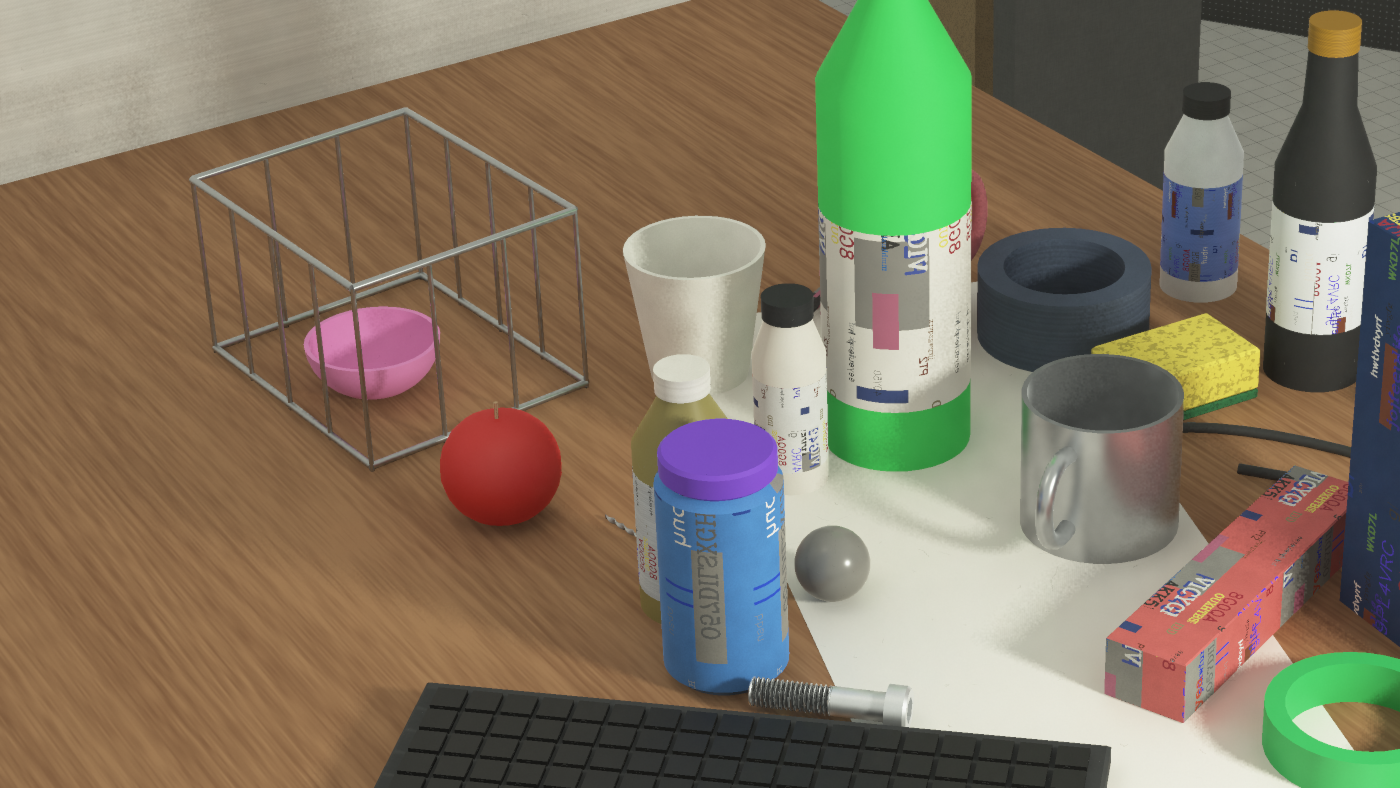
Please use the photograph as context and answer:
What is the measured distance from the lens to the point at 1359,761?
147.2 cm

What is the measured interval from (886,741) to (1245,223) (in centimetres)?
230.1

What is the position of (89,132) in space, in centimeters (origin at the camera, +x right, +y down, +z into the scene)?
(-44.4, -19.0, 219.5)

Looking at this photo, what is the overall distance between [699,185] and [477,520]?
1.555 ft

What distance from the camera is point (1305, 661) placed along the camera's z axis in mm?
1548

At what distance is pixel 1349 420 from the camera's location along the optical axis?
5.924 feet

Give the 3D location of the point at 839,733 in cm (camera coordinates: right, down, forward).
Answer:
(7.0, 17.1, 152.2)

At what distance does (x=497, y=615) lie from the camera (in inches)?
65.34

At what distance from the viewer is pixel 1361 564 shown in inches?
63.34

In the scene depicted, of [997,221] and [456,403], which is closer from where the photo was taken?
[456,403]

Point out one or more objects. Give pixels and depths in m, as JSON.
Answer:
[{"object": "bowl", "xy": [384, 351], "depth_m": 1.913}, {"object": "mug", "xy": [1101, 472], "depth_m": 1.650}]

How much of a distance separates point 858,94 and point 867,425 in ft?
0.685

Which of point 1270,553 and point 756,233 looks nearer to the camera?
point 1270,553

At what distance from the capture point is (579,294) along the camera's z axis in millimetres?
1846

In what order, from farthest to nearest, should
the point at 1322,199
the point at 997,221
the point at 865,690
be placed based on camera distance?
the point at 997,221
the point at 1322,199
the point at 865,690

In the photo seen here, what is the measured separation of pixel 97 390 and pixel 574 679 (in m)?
0.459

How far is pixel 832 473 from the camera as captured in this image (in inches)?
69.93

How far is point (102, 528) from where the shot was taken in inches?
69.15
